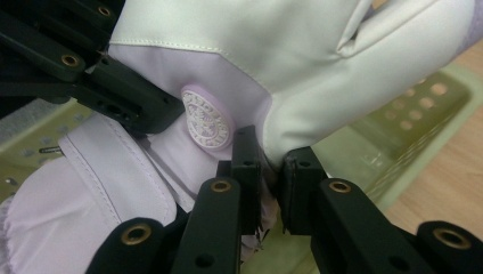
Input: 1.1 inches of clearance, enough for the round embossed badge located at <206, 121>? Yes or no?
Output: yes
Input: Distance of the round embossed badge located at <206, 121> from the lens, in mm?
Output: about 95 millimetres
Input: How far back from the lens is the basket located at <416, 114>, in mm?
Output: about 201 millimetres
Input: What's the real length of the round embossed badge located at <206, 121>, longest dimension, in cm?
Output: about 2.8 centimetres
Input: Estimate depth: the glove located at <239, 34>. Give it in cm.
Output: about 7.6 centimetres
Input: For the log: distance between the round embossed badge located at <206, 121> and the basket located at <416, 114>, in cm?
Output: about 19.0 centimetres
